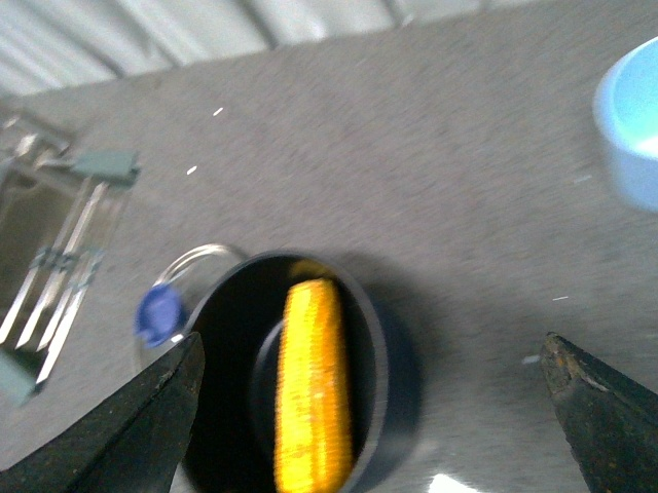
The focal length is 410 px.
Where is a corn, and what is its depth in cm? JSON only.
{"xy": [314, 441], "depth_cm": 26.2}
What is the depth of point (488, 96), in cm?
35.9
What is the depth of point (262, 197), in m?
0.45
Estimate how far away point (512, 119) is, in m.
0.34
